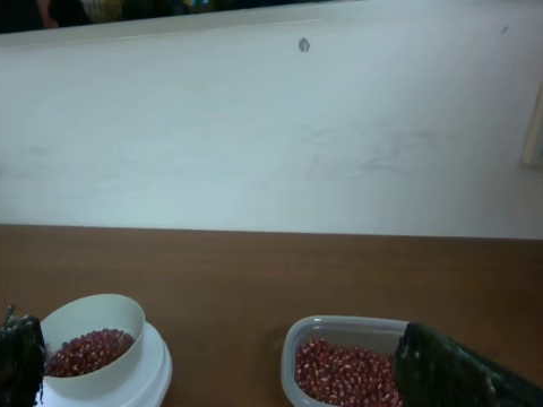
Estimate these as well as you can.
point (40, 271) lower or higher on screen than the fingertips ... higher
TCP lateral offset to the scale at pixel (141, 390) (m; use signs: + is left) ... 0.09
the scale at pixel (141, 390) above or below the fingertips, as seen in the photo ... below
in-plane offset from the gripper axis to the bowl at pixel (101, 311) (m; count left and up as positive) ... (0.15, -0.23)
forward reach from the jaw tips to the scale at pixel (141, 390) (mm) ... 186
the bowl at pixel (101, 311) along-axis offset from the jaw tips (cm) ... 27
